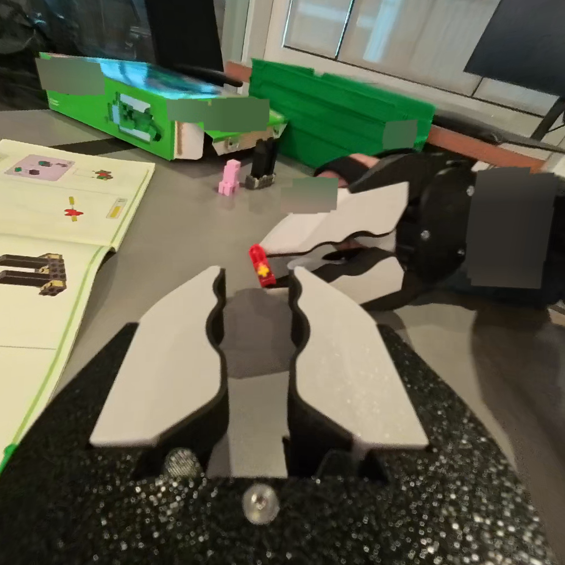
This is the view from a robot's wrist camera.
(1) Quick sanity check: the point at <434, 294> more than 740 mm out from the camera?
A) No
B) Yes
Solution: A) No
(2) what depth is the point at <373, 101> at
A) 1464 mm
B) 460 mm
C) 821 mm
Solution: B) 460 mm
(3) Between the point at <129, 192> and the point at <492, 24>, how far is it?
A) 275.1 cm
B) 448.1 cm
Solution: A) 275.1 cm
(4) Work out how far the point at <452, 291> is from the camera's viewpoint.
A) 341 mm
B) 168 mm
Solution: A) 341 mm
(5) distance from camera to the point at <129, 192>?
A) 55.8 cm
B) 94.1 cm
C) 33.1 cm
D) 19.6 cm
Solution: C) 33.1 cm
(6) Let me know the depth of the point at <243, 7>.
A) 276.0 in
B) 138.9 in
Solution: B) 138.9 in
